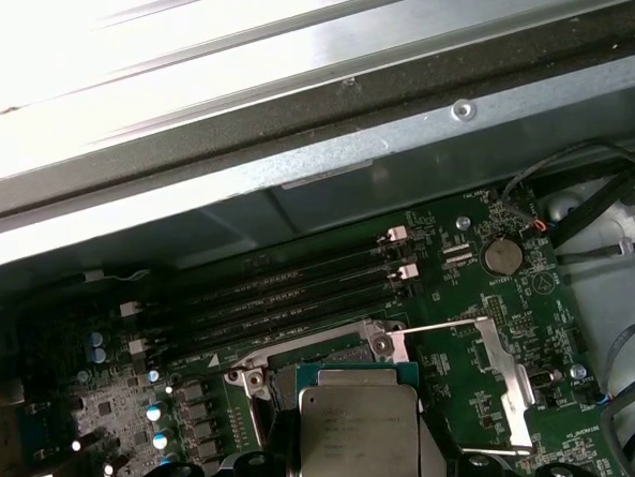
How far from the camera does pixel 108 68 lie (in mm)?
284

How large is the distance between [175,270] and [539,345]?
0.673 ft

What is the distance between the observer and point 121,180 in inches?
3.64

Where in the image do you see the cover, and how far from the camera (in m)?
(509, 381), 0.178 m

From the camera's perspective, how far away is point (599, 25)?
0.089 meters

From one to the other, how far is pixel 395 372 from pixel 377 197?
0.077 metres

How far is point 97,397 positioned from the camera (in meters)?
0.235

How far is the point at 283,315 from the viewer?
0.768 ft

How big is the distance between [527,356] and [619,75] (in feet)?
0.578

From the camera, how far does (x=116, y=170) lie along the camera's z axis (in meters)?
0.092

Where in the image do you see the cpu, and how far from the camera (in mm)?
[359,438], 149 mm

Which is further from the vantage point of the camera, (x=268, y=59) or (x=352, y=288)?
(x=268, y=59)

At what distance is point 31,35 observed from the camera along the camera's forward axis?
0.291m

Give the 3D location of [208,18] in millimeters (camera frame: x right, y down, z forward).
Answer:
(-73, -146, 284)

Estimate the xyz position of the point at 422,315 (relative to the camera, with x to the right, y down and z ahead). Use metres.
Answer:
(0.058, 0.042, 0.232)

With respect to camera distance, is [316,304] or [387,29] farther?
[387,29]

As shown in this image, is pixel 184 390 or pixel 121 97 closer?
pixel 184 390

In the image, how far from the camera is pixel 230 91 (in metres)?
0.278
